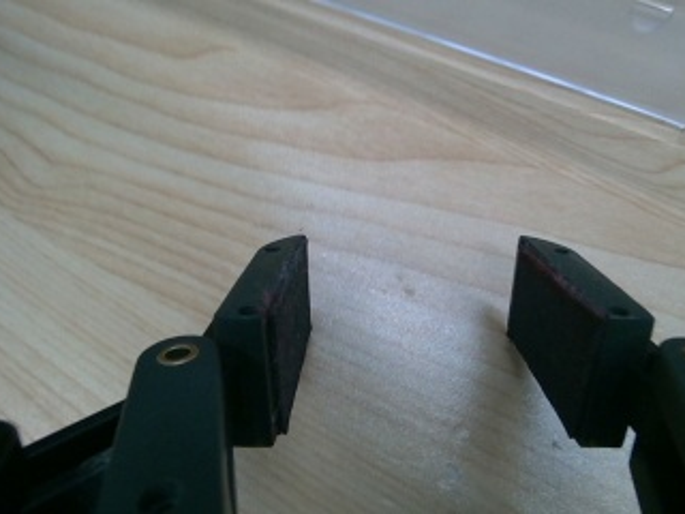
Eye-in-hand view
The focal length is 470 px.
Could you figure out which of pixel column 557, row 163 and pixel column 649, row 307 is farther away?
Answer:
pixel column 557, row 163
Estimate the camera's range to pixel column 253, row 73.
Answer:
15.6 cm
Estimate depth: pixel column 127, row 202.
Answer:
13.3 cm
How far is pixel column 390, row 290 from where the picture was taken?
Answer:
11.6 cm
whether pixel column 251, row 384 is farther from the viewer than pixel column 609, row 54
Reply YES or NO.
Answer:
NO
